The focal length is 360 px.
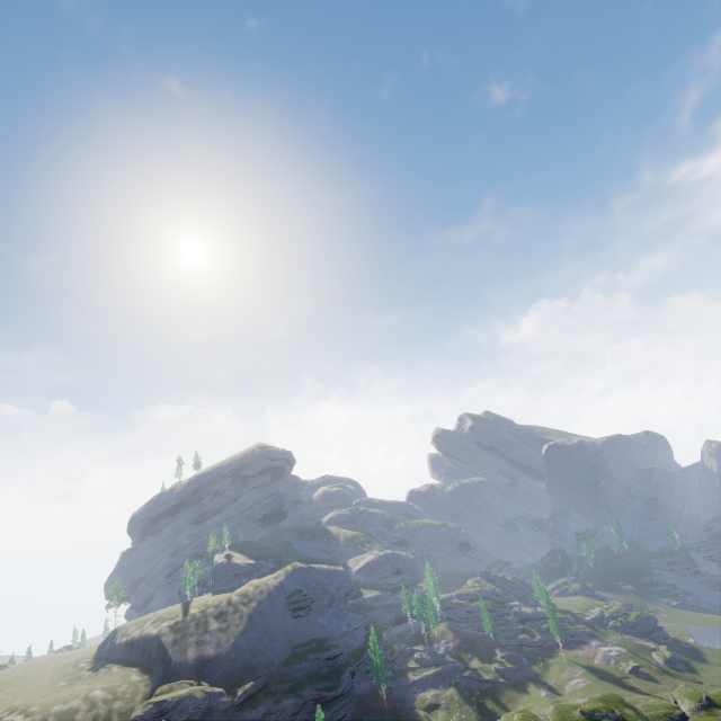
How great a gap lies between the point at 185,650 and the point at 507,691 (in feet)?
236

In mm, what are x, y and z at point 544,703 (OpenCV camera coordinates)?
(37458, 69761, 73312)

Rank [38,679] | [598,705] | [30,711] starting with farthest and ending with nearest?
1. [38,679]
2. [30,711]
3. [598,705]

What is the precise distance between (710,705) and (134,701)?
92542 mm

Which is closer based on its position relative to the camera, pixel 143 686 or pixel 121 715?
pixel 121 715

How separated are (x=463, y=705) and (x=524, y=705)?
12.6 meters

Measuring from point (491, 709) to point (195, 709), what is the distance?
2367 inches

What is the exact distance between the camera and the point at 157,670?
76.6 m

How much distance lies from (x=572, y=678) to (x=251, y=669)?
7020 cm

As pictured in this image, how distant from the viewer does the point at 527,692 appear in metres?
78.4

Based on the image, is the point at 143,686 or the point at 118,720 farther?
the point at 143,686

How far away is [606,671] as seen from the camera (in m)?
78.8

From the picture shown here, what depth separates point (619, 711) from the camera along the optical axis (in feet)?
138

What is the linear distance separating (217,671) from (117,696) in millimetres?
18079

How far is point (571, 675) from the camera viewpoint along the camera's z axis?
79.4 meters

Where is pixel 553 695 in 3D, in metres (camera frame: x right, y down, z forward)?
(40.36, 70.02, 75.31)

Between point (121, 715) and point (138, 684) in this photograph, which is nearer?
point (121, 715)

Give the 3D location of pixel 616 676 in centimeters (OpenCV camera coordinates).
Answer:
(5492, 6771, 7725)

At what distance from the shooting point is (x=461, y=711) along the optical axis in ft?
254

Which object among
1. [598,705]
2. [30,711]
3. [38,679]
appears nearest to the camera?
[598,705]

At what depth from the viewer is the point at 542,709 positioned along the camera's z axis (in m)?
71.6

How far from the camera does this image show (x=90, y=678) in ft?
250

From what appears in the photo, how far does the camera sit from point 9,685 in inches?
3059
